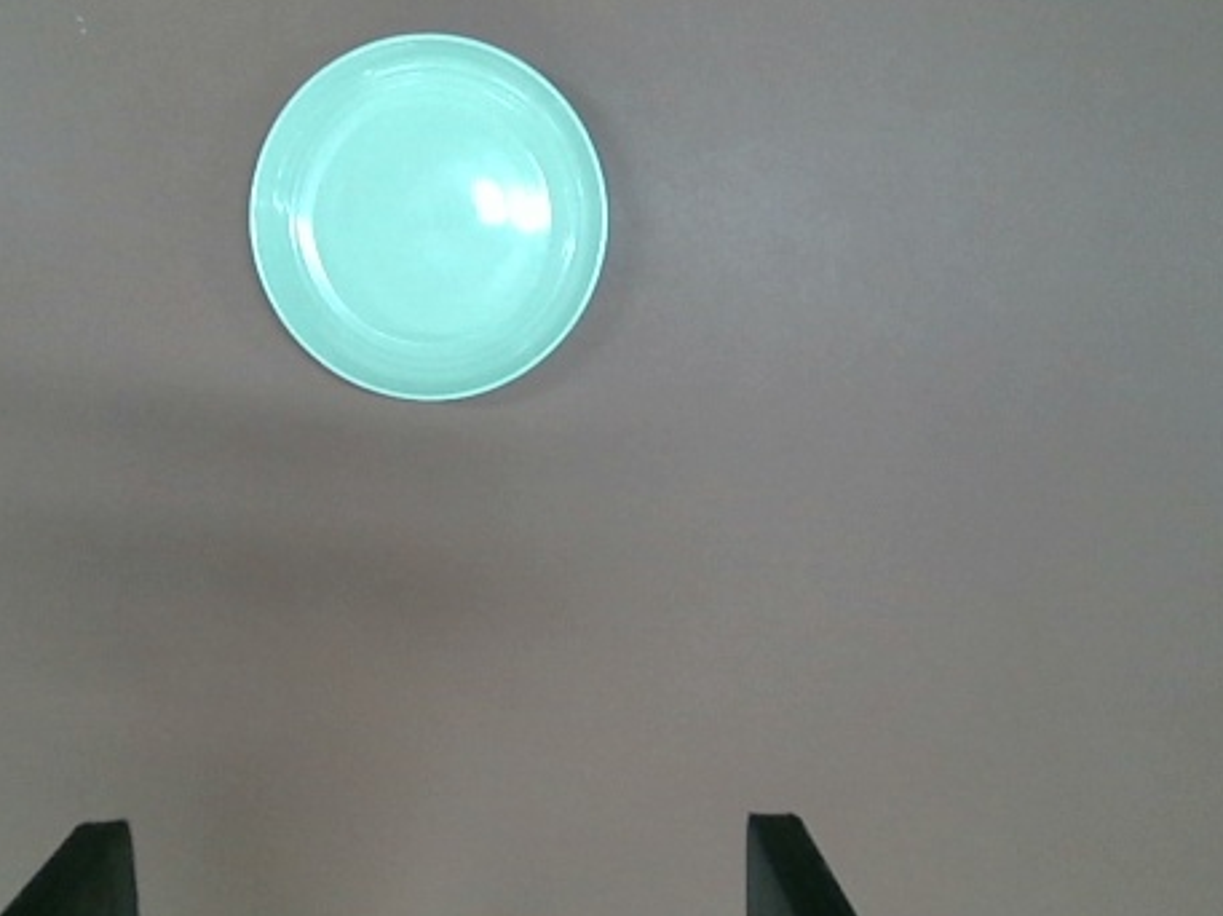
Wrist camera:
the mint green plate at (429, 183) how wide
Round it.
20cm

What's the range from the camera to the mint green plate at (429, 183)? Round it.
59cm

